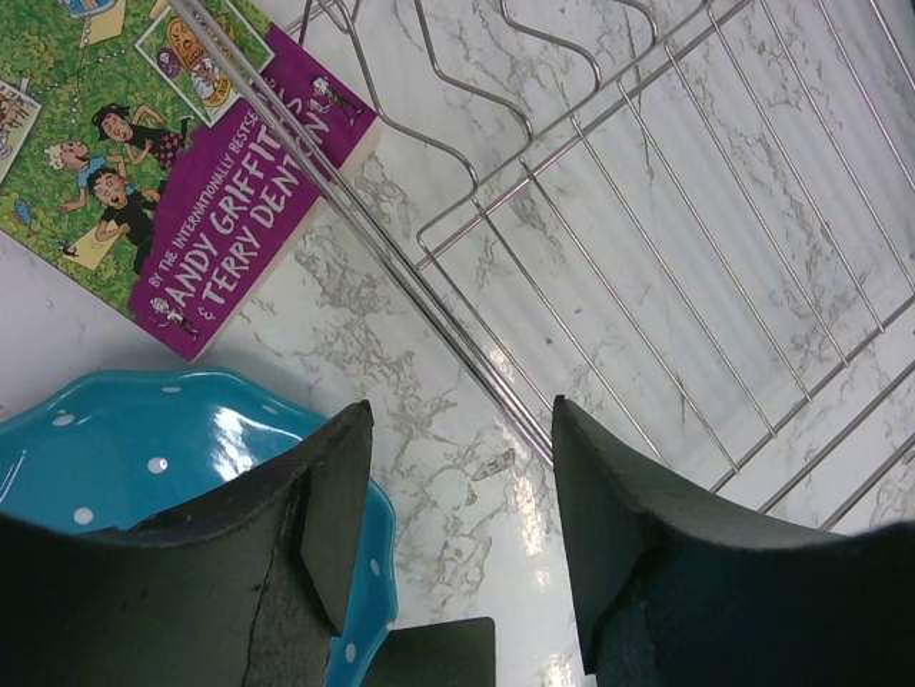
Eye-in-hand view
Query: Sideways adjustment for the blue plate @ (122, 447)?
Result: Left by 5.9 in.
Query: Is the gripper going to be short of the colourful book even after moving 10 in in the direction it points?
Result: No.
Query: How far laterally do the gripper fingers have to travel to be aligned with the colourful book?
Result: Left by 4.9 in.
